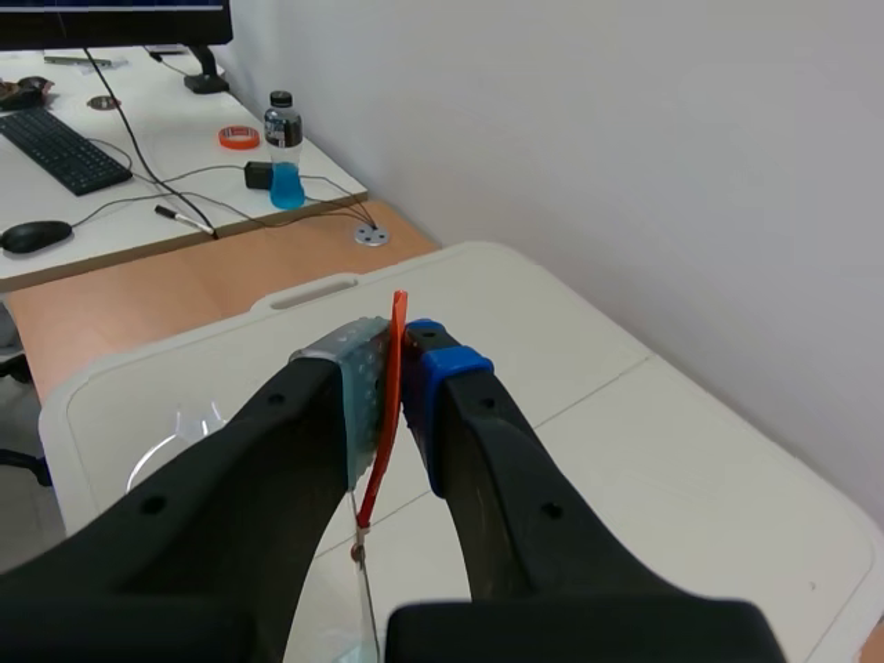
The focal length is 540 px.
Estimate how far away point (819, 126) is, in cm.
51.1
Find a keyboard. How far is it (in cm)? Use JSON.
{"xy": [60, 151], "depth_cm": 110.7}
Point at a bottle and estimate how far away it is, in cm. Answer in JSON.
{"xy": [283, 130], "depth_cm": 98.3}
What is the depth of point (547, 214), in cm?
82.1
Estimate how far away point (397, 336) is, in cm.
12.4
